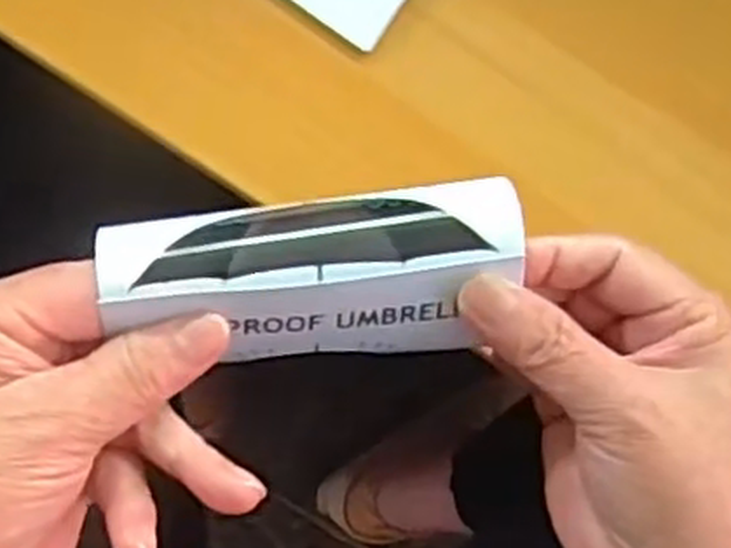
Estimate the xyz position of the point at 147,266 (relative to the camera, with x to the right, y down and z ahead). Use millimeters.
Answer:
(-59, -2, 279)

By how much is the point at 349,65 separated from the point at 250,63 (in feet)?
0.120

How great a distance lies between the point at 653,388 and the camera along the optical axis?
289 millimetres

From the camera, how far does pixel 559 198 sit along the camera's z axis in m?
0.384

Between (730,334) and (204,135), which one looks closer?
(730,334)

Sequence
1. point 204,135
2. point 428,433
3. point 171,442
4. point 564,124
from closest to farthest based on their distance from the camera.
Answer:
point 171,442
point 204,135
point 564,124
point 428,433

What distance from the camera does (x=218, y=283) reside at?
280mm

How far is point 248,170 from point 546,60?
0.126m

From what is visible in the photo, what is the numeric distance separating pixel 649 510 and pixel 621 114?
0.172m

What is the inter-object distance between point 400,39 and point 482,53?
1.25 inches

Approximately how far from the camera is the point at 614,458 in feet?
0.947

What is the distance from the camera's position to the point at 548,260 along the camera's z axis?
298 mm

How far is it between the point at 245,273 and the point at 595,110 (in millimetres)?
180

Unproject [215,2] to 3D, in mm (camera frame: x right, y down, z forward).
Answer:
(-54, -97, 368)

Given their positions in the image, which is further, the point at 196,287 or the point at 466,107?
the point at 466,107

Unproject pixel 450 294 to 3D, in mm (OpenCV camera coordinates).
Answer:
(24, 6, 294)

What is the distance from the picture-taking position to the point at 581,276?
30.1cm

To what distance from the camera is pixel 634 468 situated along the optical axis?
28.6 cm

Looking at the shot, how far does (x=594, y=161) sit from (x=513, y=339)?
0.417 feet

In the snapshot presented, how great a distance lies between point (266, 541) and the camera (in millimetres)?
892

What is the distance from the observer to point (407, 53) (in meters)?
0.382

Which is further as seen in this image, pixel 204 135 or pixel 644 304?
pixel 204 135

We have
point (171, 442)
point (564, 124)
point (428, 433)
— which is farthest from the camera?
point (428, 433)
